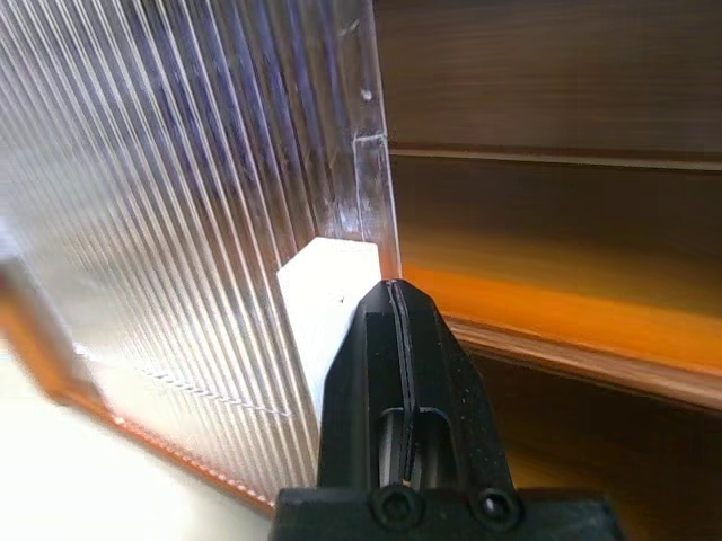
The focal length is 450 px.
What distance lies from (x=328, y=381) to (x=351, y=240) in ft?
0.169

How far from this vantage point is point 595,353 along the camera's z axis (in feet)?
0.965

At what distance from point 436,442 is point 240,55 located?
0.123 m

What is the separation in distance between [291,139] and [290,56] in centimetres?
2.3

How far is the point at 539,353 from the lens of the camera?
30.8cm

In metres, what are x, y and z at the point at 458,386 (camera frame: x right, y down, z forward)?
(0.018, 0.020, 0.075)

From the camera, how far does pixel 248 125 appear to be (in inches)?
5.74

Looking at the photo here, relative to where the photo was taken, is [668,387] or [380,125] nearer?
[380,125]

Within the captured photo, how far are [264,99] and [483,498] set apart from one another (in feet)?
0.400

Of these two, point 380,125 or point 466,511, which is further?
point 380,125

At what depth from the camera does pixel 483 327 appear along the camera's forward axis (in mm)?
325

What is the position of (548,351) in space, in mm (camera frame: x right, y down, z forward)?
(134, 56, 306)

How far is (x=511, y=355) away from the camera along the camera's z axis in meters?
0.317

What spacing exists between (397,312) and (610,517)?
0.047 metres

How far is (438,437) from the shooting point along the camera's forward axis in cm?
7.1

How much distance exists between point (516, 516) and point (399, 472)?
0.021m

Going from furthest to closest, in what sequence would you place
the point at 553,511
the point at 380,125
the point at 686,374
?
the point at 686,374 > the point at 380,125 > the point at 553,511

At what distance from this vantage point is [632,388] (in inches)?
11.17

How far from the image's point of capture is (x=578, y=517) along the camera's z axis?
5.5 centimetres

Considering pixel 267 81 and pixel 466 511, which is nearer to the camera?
pixel 466 511

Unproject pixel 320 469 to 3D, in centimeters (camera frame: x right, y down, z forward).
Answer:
(-0.5, 3.0, 6.6)

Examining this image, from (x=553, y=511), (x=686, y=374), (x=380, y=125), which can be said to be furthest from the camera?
(x=686, y=374)

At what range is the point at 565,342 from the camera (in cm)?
30.2
